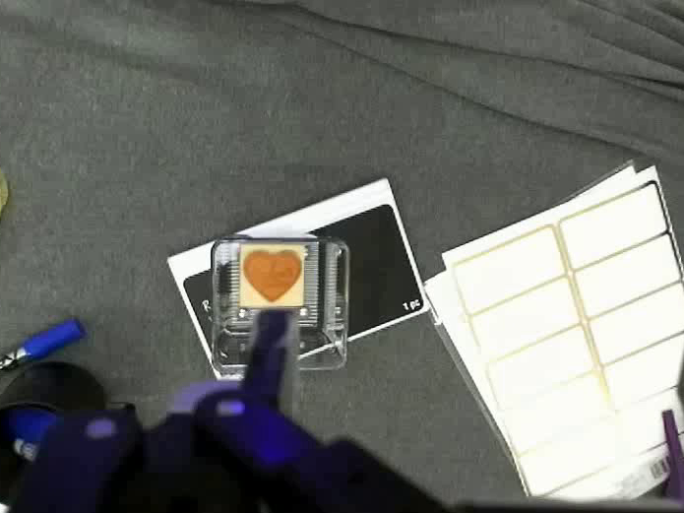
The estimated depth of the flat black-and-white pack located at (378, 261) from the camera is 63 centimeters.
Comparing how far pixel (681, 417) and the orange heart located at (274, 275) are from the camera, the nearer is the orange heart located at (274, 275).
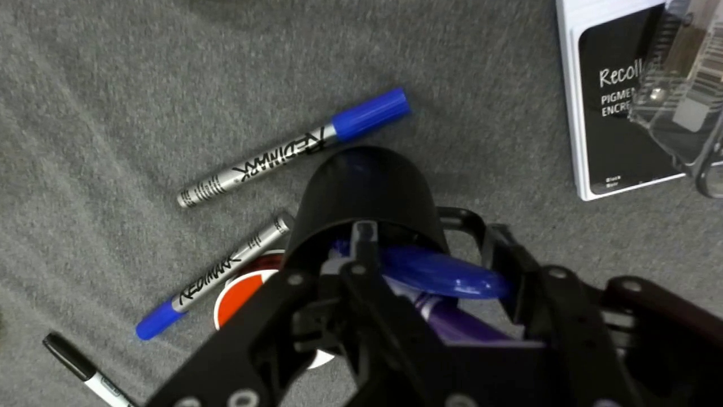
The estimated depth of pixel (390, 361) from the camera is 9 centimeters.
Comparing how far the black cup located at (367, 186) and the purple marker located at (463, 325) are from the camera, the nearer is the purple marker.
